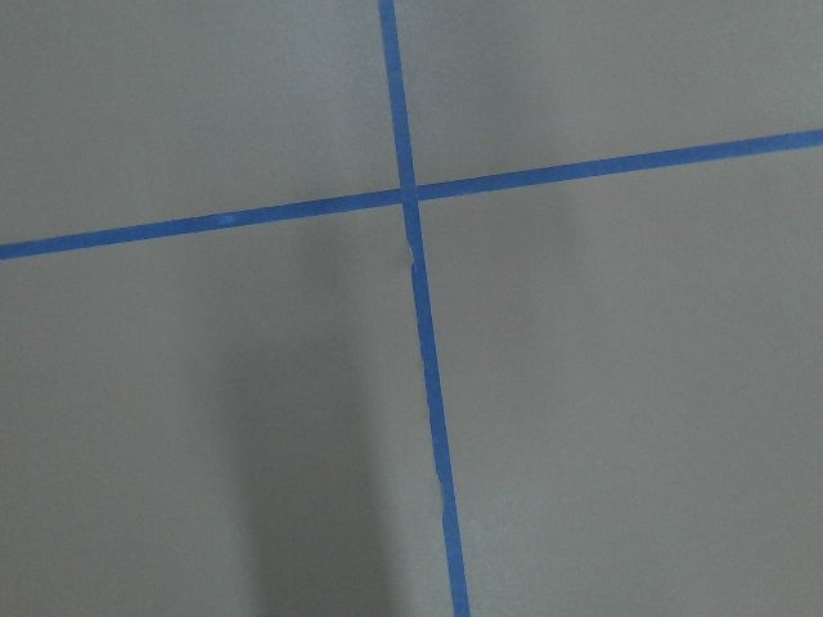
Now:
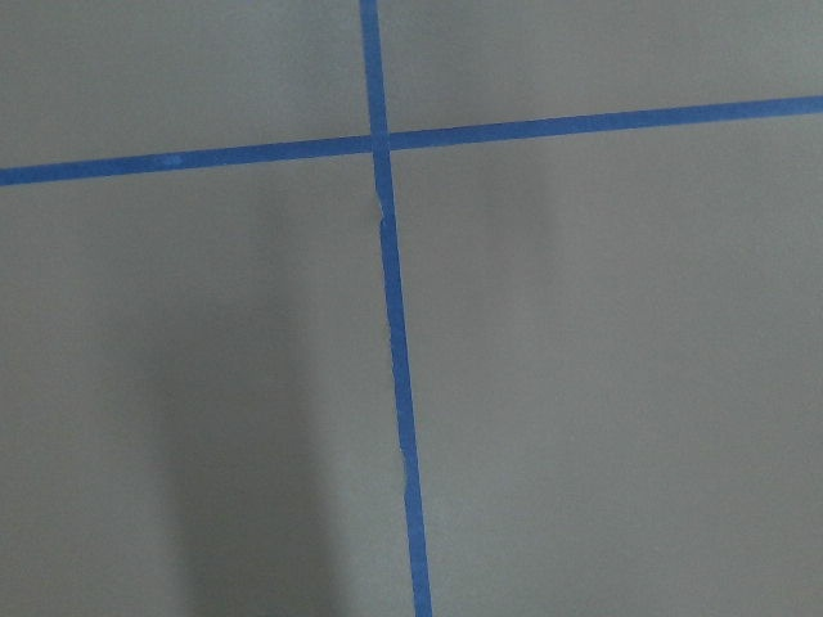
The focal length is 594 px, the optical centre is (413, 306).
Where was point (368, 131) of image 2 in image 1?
[398, 185]
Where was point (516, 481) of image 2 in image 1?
[547, 505]
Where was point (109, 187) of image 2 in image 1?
[173, 245]
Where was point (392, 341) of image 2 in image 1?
[426, 374]
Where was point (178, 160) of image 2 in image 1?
[231, 219]
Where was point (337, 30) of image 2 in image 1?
[368, 97]
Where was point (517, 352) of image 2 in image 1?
[543, 382]
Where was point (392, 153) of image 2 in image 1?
[420, 203]
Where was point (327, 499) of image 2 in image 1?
[370, 523]
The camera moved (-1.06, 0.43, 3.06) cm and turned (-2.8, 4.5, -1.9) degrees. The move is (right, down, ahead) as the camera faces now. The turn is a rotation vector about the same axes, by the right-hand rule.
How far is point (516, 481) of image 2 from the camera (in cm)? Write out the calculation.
In image 1: (547, 505)
Lens distortion: small
Corrected for the turn = (547, 505) rotated by (2.8, -4.5, 1.9) degrees = (491, 474)
Parallax in x = 491 - 516 = -25 px
Pixels from centre = 491 - 413 = 78 px
Depth = (focal length · move right - pixels from centre · move ahead) / parallax = (594 · (-1.06) - 78 · 3.06) / (-25) = (-629.64 - 238.68) / (-25) = -868.32 / (-25) = 34.7 cm
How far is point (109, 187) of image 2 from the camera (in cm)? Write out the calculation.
In image 1: (173, 245)
Lens distortion: small
Corrected for the turn = (173, 245) rotated by (2.8, -4.5, 1.9) degrees = (118, 204)
Parallax in y = 204 - 187 = 17 px
Pixels from centre = 204 - 306 = -102 px
Depth = (focal length · move down - pixels from centre · move ahead) / parallax = (594 · 0.43 - (-102) · 3.06) / 17 = (255.42 - (-312.12)) / 17 = 567.54 / 17 = 33.4 cm
